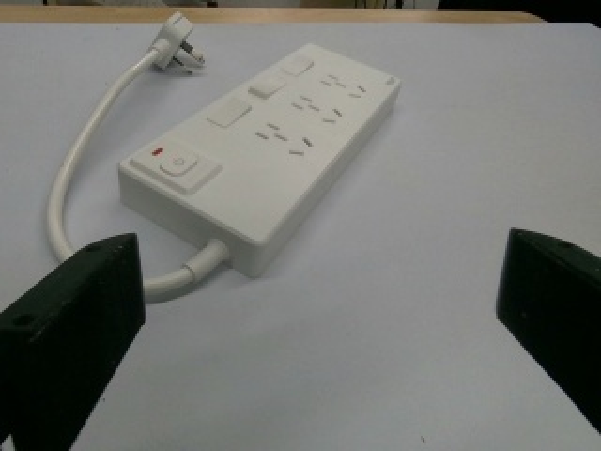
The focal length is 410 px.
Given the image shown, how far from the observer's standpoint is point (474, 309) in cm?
21.1

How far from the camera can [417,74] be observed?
15.65 inches

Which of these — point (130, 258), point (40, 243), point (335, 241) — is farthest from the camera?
point (335, 241)

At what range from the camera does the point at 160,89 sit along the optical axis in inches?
11.58

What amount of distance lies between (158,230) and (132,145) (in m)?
0.07

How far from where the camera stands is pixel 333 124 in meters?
0.26

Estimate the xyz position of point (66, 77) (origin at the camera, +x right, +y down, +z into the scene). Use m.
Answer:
(-0.167, -0.106, 0.281)

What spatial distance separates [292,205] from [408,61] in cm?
28.8

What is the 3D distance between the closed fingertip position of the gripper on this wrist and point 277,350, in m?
0.08

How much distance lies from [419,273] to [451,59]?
1.032ft

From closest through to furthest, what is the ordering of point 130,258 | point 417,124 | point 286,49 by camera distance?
point 130,258 < point 417,124 < point 286,49

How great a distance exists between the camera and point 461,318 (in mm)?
205

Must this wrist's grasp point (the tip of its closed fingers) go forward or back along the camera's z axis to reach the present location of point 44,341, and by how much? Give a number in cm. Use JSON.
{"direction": "back", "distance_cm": 5.4}

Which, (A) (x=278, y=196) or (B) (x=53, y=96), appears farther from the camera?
(B) (x=53, y=96)

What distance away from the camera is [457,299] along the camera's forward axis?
0.701 ft

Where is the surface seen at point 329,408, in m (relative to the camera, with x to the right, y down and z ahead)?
(0.011, 0.072, 0.161)

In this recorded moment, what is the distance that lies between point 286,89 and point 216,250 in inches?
5.53

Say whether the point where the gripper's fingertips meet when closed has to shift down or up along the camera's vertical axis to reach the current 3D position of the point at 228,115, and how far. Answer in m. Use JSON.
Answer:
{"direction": "up", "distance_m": 0.073}

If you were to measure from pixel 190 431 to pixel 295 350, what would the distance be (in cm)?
5.3

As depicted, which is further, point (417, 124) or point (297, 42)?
point (297, 42)

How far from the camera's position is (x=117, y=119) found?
0.26 m

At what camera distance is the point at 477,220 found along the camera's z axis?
262 millimetres

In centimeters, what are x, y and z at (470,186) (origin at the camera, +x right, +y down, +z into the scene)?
(11.6, -2.6, 28.6)

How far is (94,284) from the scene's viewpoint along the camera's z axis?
7.4 centimetres

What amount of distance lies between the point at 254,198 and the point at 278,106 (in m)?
0.09

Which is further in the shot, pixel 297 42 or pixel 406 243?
pixel 297 42

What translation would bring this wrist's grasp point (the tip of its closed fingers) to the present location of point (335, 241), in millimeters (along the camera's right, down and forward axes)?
(15, 1, 111)
